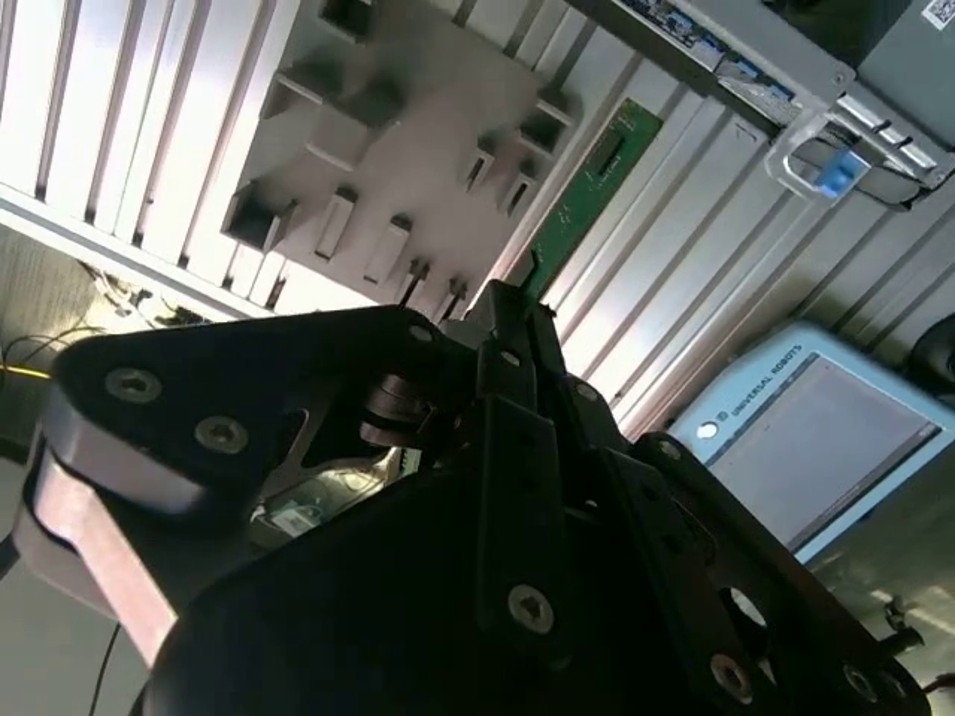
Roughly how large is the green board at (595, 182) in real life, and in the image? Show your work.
True size ≈ 5.7 cm
Edge pixels: (526, 287), (645, 110)
Size in pixels = sqrt((645 - 526)^2 + (287 - 110)^2) = 213 px
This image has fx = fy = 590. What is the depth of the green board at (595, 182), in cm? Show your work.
Distance = focal length * true size / size in pixels = 590 * 5.7 / 213 = 15.8 cm
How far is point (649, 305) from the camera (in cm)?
50.6
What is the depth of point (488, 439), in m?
0.09
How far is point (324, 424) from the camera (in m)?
0.10
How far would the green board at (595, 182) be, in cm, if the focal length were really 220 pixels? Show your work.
Distance = focal length * true size / size in pixels = 220 * 5.7 / 213 = 5.9 cm
